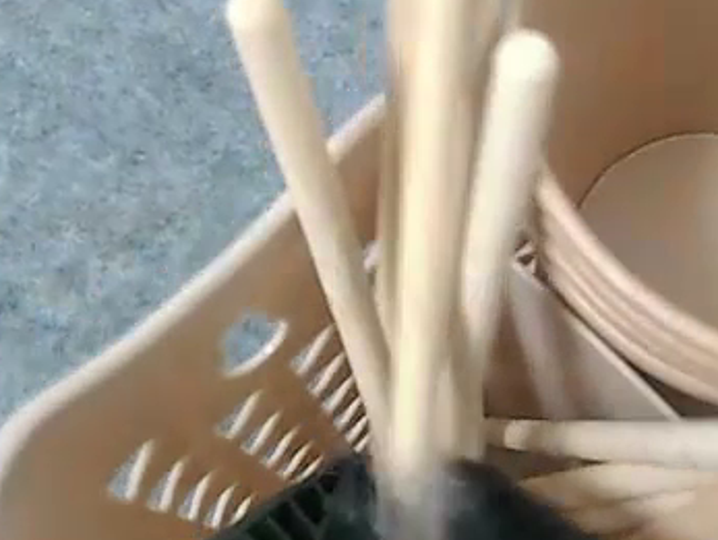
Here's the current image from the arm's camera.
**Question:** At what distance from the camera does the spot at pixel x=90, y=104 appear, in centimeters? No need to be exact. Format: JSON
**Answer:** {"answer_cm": 34}

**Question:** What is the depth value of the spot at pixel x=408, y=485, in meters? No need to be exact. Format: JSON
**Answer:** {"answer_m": 0.13}

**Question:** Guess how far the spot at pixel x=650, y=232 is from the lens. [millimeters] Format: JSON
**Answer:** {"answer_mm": 271}

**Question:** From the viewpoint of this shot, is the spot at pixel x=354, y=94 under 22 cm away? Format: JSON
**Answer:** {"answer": false}

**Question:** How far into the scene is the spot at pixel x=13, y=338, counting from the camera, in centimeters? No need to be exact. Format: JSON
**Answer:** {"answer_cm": 31}

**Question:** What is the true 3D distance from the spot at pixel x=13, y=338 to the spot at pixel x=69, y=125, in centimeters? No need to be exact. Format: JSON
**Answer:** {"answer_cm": 8}

